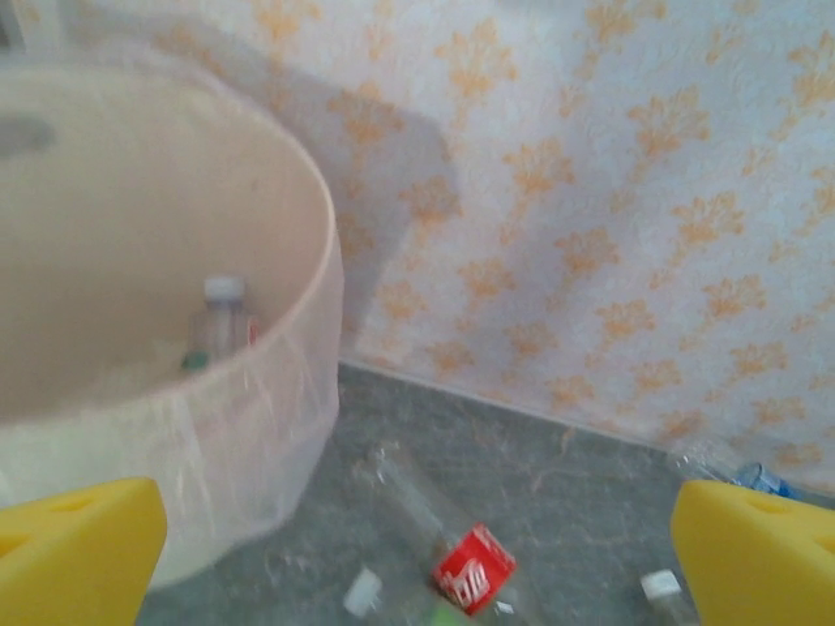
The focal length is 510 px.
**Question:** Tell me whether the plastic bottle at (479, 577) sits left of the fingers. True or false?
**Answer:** False

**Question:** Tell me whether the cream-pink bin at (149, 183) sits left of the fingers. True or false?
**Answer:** True

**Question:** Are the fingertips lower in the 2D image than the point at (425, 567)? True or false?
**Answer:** False.

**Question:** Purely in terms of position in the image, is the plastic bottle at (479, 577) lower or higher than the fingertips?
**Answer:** In the image, the plastic bottle at (479, 577) appears lower than the fingertips.

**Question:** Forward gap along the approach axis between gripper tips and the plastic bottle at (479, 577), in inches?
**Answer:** Around 8 in forward.

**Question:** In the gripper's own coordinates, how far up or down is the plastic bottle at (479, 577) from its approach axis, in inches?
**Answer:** Go 12 in down.

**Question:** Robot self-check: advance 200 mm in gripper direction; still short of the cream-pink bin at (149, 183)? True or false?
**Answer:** True

